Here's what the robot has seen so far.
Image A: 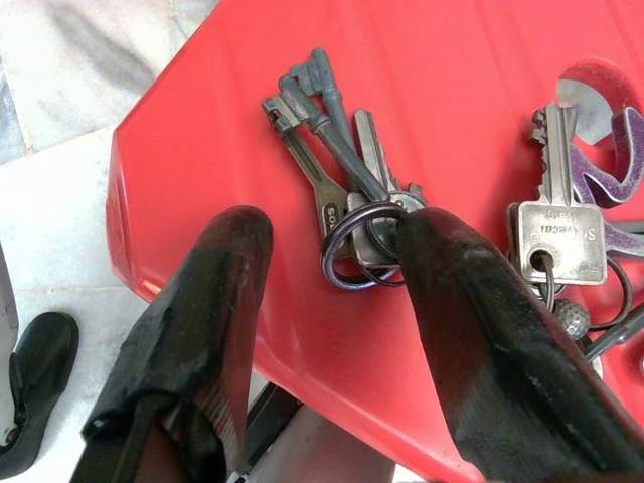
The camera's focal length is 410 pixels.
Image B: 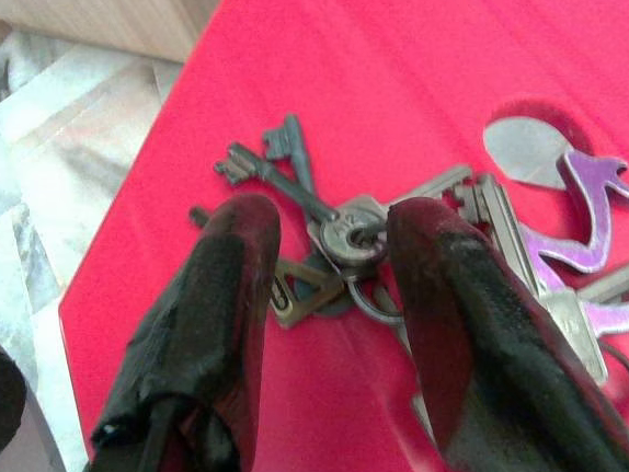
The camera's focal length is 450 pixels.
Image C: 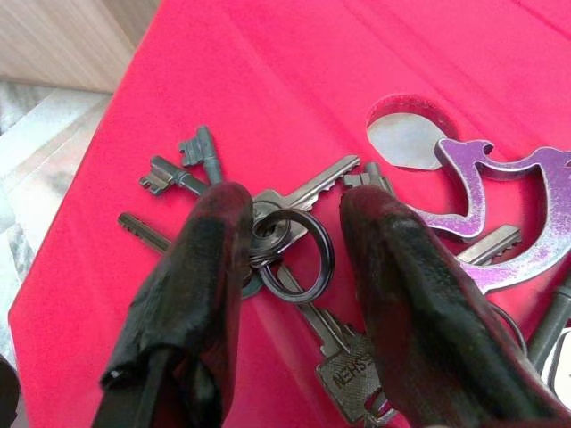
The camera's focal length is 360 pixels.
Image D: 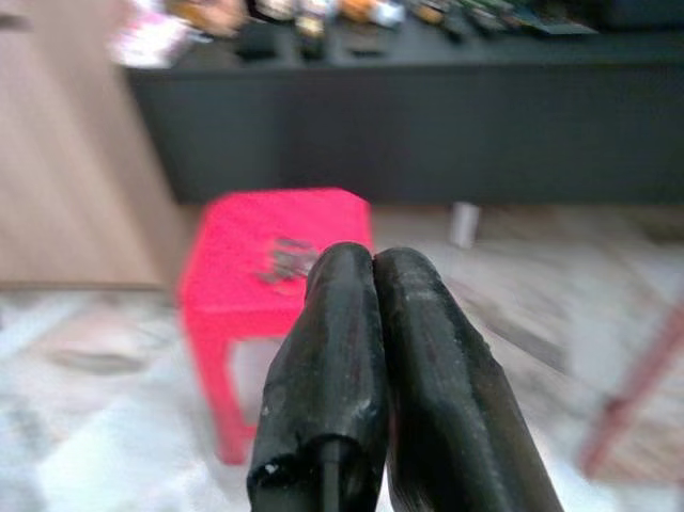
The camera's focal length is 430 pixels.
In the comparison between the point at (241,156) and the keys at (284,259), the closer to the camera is the keys at (284,259).
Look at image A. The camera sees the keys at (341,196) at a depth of 11.4 cm.
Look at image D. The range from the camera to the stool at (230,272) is 61.2 cm.
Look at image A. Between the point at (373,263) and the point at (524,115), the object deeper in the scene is the point at (524,115).
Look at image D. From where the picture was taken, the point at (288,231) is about 67.0 cm away.
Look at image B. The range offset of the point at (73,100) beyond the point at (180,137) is 63.9 cm.
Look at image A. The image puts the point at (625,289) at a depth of 11.5 cm.
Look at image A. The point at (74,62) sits 61.8 cm from the camera.
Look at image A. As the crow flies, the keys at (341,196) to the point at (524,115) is 7.5 cm.
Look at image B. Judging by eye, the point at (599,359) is 9.5 cm from the camera.
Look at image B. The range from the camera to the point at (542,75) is 13.6 cm.
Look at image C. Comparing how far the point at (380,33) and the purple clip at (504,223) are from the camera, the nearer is the purple clip at (504,223).
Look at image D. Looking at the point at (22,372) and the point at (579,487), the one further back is the point at (22,372).
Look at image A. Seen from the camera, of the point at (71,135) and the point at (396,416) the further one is the point at (71,135).
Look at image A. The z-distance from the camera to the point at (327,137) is 11.3 cm.
